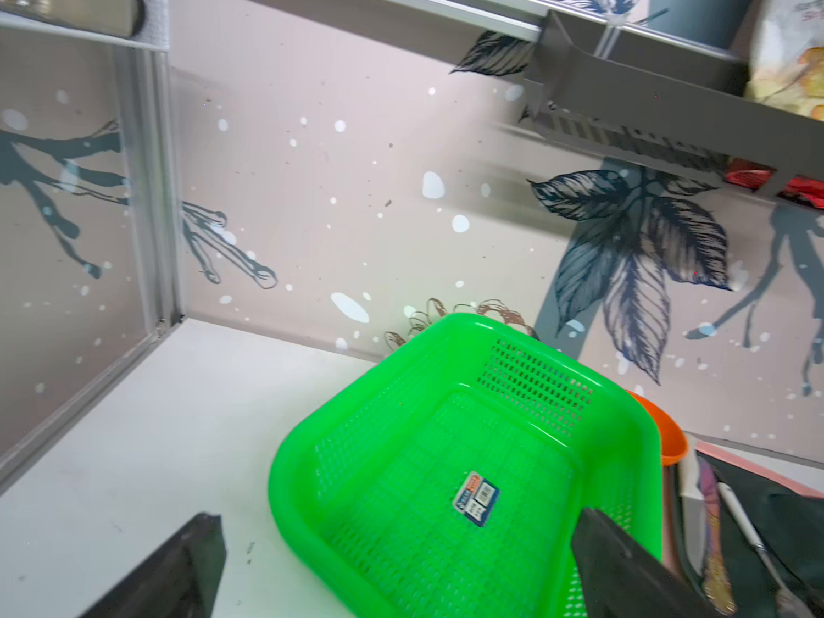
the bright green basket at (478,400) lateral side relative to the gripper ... Right.
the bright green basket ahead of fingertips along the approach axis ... 34.3 centimetres.
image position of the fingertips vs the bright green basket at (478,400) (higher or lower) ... Lower.
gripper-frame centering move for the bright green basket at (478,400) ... Right 10.8 centimetres, then down 23.8 centimetres.
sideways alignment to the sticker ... Right 8.2 centimetres.
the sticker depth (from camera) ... 38.9 centimetres.
